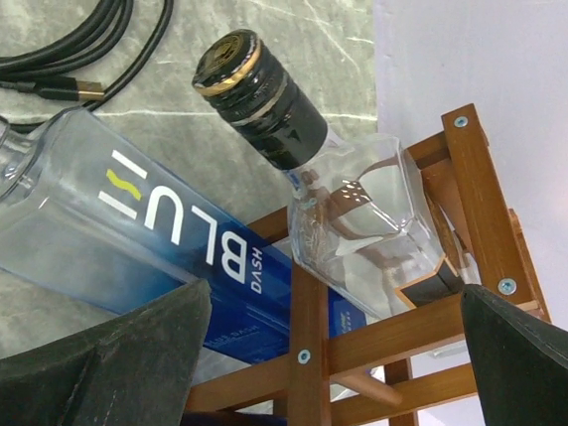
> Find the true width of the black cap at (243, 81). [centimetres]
It's about 2.7 centimetres across.
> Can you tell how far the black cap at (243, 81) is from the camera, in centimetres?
The camera is 14.1 centimetres from the black cap at (243, 81).
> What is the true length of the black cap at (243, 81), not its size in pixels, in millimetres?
53 millimetres end to end.
